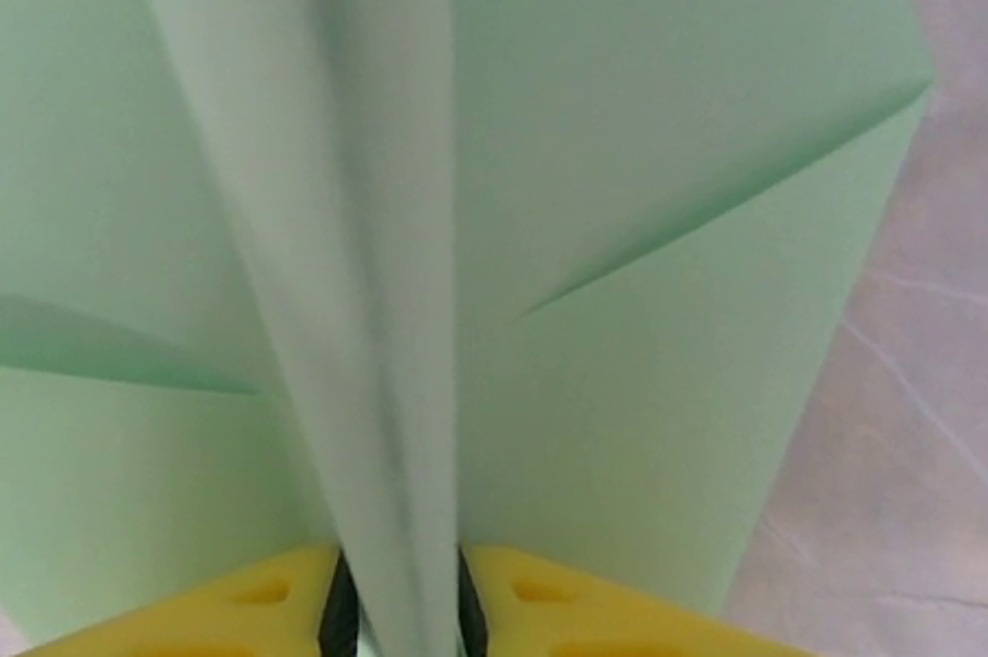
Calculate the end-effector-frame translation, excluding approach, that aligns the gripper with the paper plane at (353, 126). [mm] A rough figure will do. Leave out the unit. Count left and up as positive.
(+5, +47)
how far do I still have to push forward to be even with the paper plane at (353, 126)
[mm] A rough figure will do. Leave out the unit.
13
